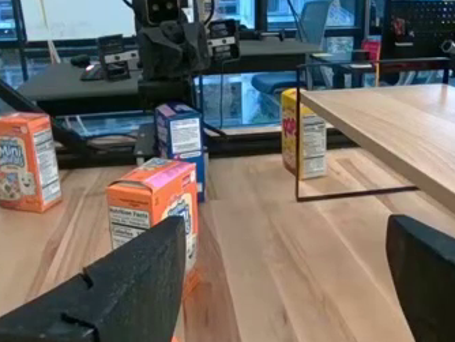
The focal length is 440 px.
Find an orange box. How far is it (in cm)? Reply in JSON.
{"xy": [18, 136], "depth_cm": 54.3}
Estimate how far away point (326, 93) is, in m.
0.53
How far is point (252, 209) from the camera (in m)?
0.57
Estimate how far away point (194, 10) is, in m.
0.64
